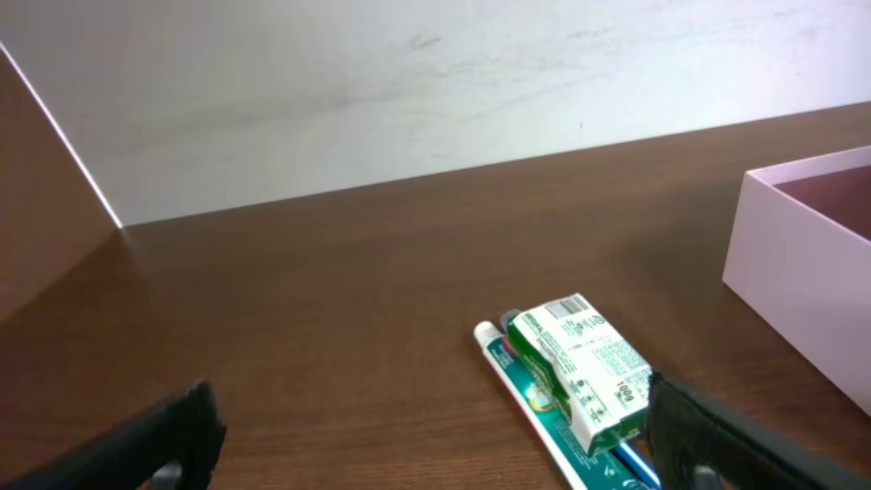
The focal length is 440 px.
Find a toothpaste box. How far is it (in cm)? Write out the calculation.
Pixel: (585, 362)
Endpoints: (544, 305), (635, 434)
Size in the image = sqrt((635 - 544)^2 + (434 - 305)^2) = 158 px
True size: about 8.6 cm
Depth = focal length * true size / size in the image = 440 * 8.6 / 158 = 23.9 cm
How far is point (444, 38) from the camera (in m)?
0.534
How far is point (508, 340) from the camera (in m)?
0.301
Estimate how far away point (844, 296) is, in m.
0.224
